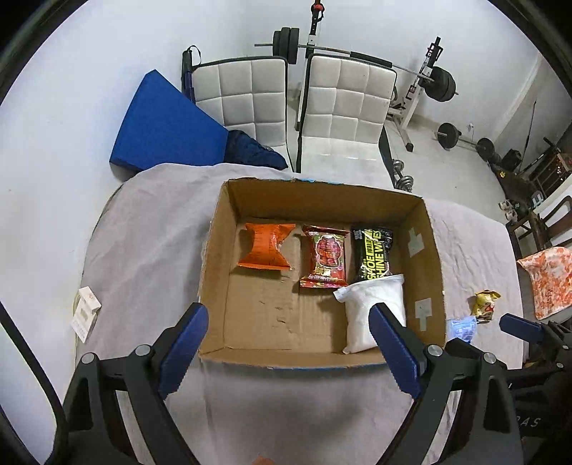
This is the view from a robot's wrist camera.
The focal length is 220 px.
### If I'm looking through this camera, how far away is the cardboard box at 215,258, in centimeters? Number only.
28.7

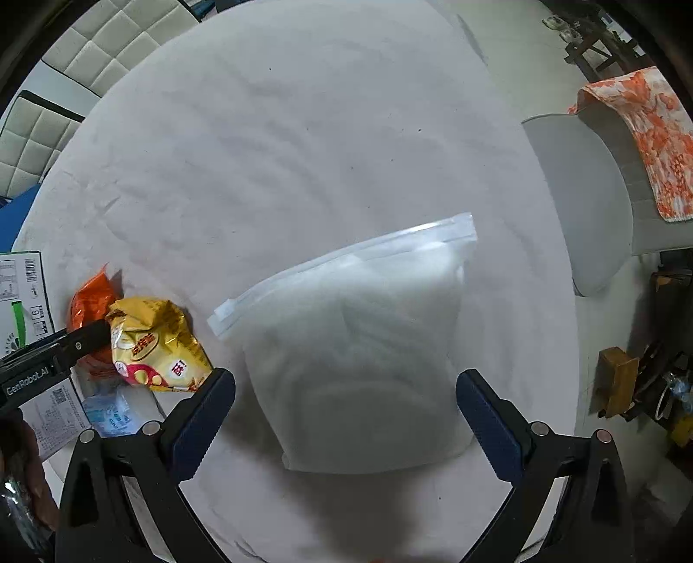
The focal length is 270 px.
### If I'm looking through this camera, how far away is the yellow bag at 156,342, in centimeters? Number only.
13.6

